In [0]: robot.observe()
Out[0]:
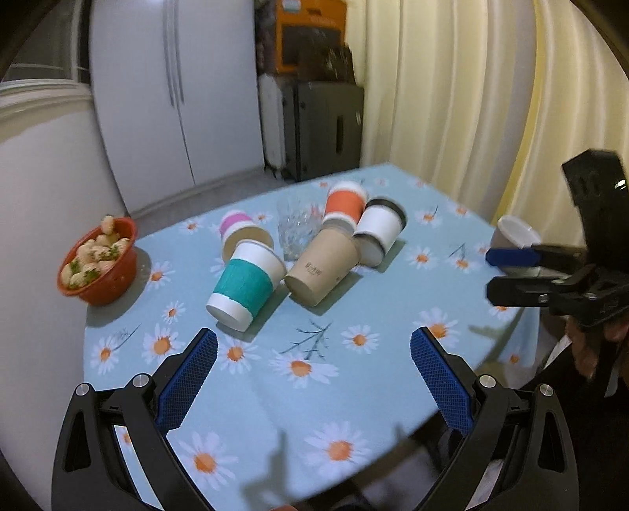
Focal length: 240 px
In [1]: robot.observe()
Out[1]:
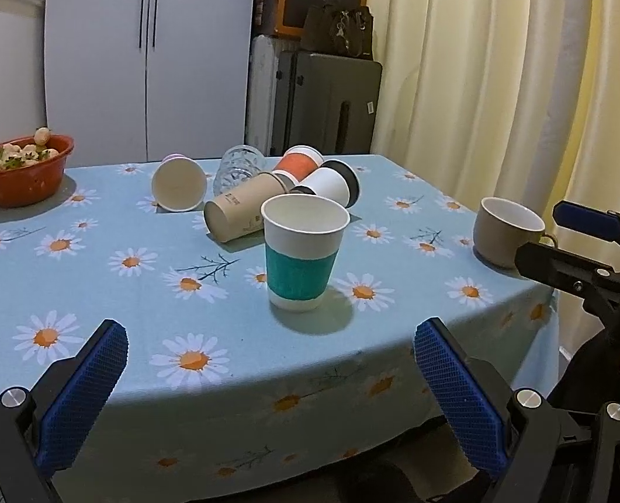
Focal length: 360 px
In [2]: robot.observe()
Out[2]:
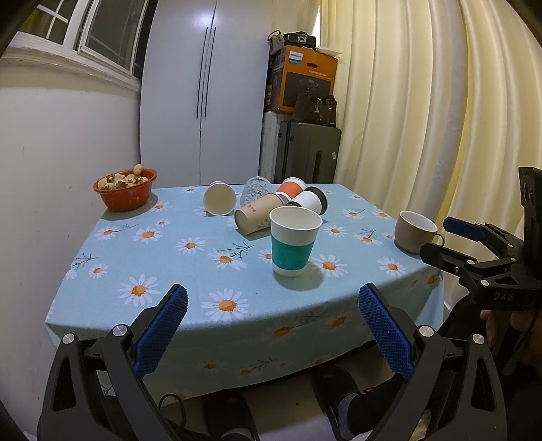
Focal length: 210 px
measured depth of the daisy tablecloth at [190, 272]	12.0 in
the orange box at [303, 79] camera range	51.5 in
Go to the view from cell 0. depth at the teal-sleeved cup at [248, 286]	10.1 in
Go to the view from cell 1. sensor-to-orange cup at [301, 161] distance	20.4 in
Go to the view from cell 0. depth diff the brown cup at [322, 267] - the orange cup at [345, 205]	-3.6 in
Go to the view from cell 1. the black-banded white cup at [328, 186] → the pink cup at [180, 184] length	7.7 in
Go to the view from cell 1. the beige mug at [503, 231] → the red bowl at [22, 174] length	25.1 in
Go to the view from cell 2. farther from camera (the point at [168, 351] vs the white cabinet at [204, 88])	The white cabinet at [204, 88]
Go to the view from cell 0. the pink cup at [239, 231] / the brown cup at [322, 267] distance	4.7 in
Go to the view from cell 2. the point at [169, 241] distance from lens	14.6 in
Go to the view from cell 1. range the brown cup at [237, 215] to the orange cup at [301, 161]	6.8 in
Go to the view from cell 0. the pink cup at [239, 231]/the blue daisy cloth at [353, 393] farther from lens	The pink cup
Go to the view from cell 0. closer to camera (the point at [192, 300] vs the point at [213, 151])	The point at [192, 300]
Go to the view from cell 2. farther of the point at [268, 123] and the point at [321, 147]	The point at [268, 123]
